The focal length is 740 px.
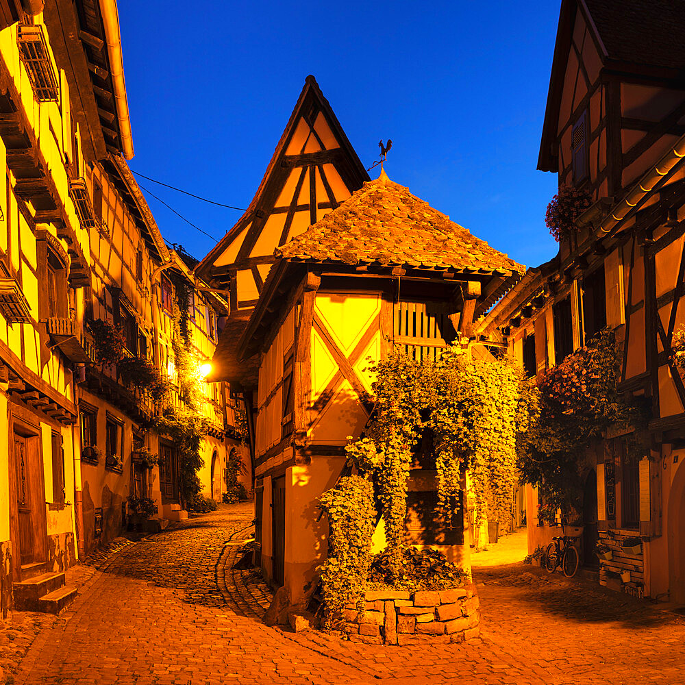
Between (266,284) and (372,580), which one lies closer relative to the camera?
(372,580)

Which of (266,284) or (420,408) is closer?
(420,408)

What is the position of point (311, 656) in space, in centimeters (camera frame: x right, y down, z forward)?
(-35, 348, 822)

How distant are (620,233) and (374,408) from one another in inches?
238

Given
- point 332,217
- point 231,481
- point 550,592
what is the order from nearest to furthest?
point 332,217
point 550,592
point 231,481

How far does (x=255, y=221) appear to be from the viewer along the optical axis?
16.5m

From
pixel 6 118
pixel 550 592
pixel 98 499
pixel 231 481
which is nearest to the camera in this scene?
pixel 6 118

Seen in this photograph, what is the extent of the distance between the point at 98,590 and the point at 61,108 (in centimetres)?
811

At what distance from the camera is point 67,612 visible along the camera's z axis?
403 inches

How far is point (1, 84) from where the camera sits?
8219mm

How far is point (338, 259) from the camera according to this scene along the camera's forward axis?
1007 cm

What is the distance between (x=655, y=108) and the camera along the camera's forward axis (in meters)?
13.7

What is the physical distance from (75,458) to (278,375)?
14.4ft

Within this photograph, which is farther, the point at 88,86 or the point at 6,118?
the point at 88,86

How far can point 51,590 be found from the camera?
10.4 meters

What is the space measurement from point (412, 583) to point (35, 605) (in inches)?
195

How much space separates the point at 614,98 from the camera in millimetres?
13656

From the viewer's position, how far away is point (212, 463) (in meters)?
31.5

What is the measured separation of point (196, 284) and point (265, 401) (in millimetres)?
14630

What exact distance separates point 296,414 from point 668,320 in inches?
228

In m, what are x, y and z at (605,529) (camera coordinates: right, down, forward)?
(4.76, 3.38, 13.40)

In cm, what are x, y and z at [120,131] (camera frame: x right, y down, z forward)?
(-480, -456, 1602)

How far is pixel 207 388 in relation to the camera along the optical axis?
31.3m
